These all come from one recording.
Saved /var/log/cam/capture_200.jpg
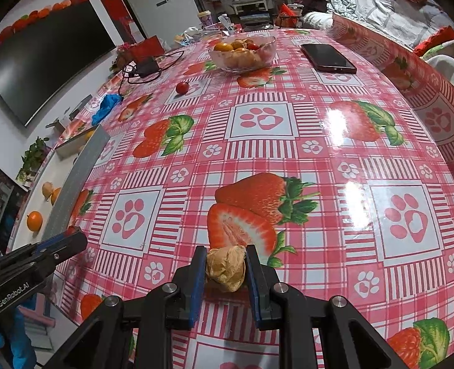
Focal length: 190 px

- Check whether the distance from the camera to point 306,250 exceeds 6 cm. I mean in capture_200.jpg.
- Yes.
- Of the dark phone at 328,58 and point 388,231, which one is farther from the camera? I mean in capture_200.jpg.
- The dark phone at 328,58.
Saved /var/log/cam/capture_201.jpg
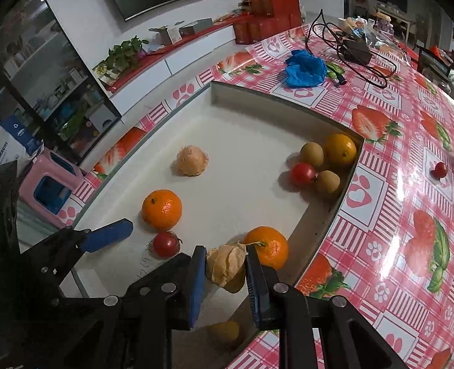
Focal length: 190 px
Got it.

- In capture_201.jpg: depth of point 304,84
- ~25.4 cm.
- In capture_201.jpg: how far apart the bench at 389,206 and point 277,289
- ~16.4 cm.
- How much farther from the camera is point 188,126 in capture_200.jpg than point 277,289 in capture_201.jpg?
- 16.2 cm.
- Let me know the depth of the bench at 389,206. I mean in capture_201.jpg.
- ~14.4 cm.
